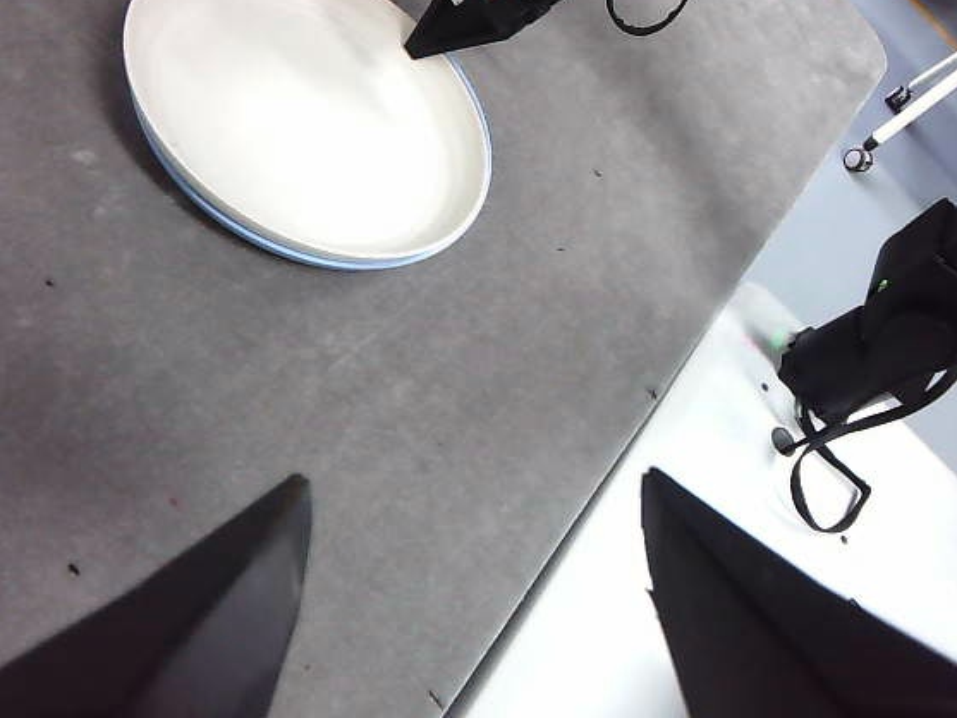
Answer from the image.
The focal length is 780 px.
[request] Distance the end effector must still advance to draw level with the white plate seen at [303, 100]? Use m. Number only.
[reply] 0.354
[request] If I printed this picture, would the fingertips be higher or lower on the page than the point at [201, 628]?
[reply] higher
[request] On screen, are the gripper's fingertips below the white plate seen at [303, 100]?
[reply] yes
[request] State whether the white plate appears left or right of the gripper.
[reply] left
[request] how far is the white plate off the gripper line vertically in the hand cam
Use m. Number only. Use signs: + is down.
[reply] -0.025
